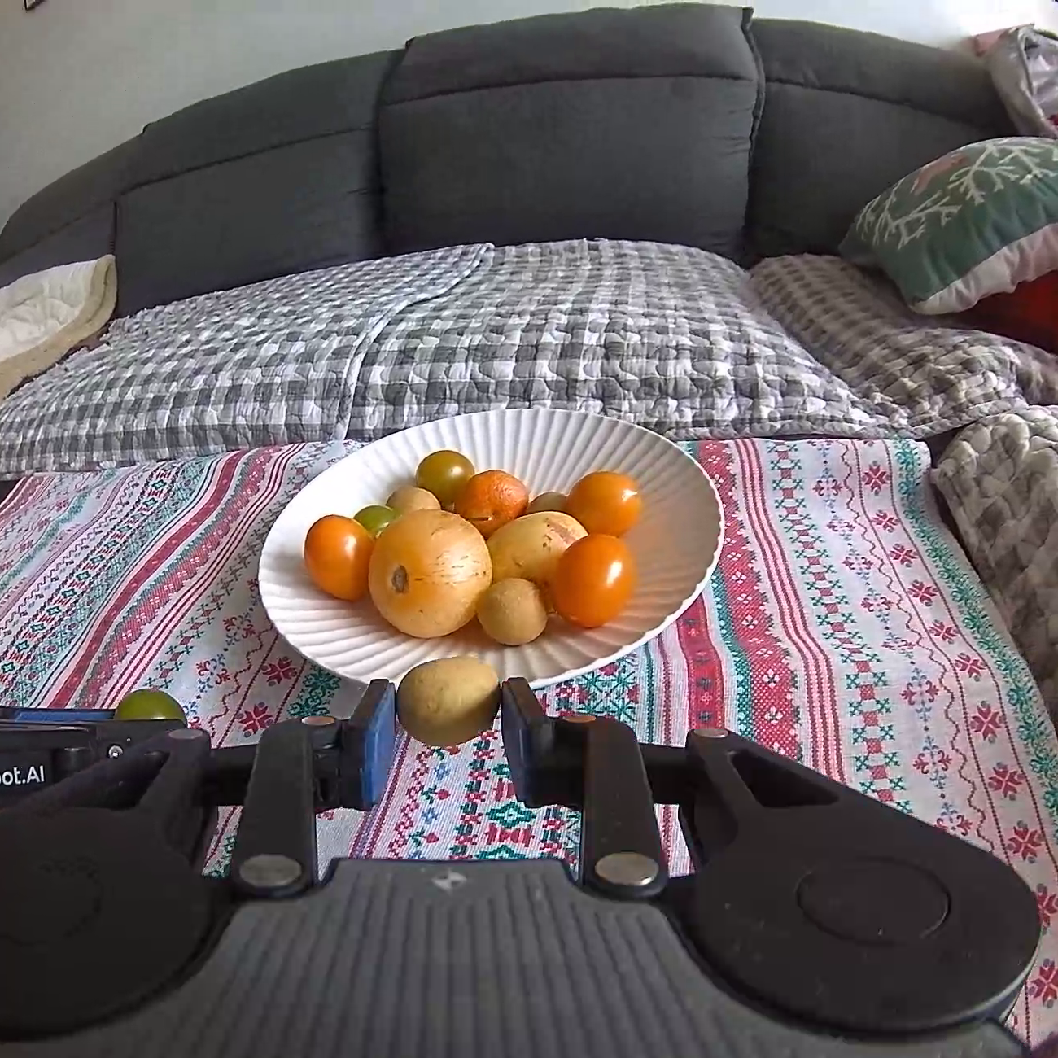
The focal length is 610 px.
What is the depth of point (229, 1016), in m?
0.036
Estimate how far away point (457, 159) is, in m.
0.758
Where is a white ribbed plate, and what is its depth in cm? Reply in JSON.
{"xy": [548, 449], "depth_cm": 33.2}
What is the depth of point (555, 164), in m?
0.705
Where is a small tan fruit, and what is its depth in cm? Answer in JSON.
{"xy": [513, 611], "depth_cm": 22.2}
